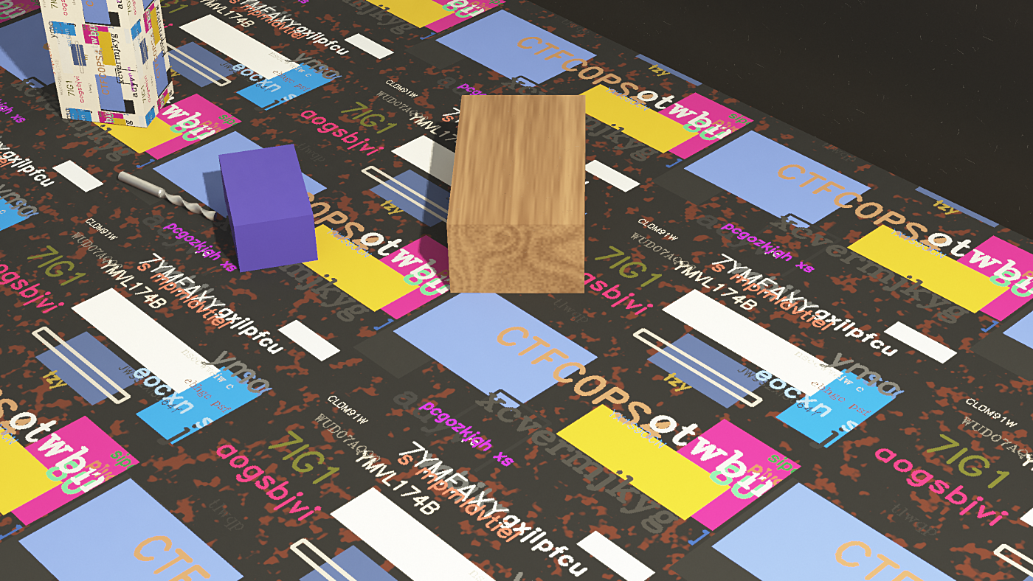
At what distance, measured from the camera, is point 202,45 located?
1.009m

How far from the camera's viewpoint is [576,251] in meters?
0.802

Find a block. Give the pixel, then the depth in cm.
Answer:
(518, 195), 81.3 cm

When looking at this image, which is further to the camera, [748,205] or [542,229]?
[748,205]

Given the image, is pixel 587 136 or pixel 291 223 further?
pixel 587 136

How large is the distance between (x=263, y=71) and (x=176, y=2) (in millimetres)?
102

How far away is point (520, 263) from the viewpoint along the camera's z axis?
0.807 m

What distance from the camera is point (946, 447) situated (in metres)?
0.727

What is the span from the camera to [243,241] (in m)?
0.825

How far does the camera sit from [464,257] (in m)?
0.806

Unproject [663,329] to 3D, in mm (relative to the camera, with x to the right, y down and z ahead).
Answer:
(64, 17, 793)

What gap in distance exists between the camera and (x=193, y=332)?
79.9cm

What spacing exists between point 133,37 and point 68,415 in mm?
235

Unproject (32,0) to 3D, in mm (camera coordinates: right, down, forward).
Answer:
(-281, -168, 1058)

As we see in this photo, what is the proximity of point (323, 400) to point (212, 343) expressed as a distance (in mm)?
66

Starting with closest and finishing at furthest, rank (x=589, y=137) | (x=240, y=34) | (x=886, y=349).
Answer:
1. (x=886, y=349)
2. (x=589, y=137)
3. (x=240, y=34)

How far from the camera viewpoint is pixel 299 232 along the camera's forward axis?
82.9cm

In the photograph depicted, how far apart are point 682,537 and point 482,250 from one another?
0.177 metres
